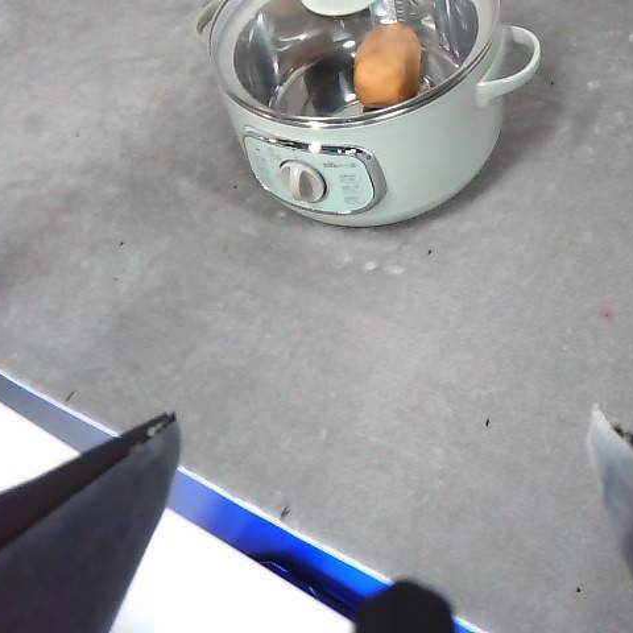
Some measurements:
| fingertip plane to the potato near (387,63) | 0.436 metres |
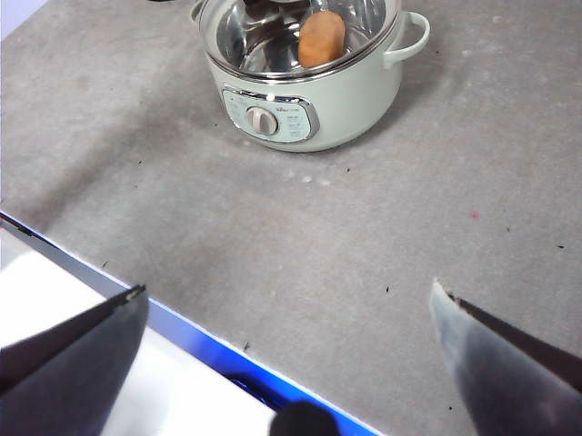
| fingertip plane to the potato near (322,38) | 0.438 metres |
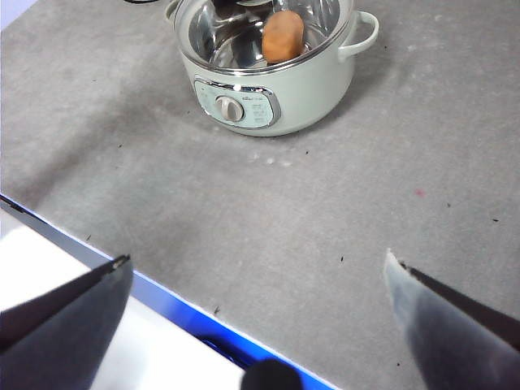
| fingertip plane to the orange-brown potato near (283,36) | 0.436 metres |
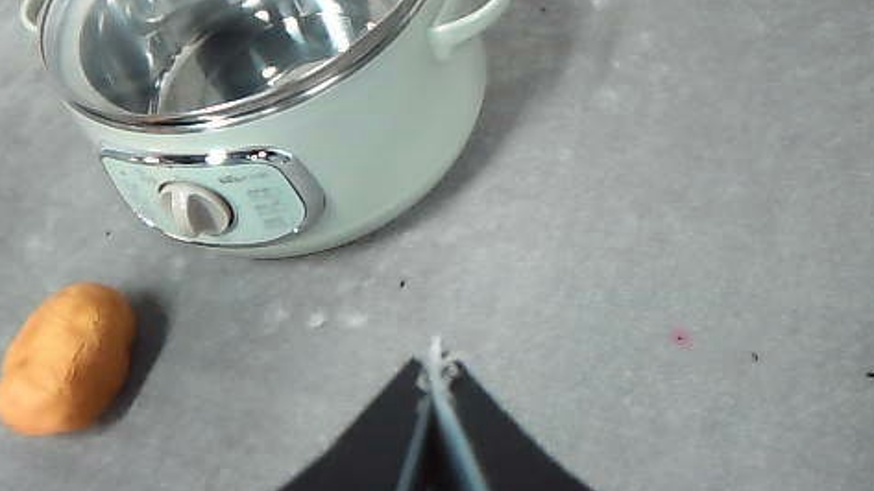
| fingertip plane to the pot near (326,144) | 0.291 metres |
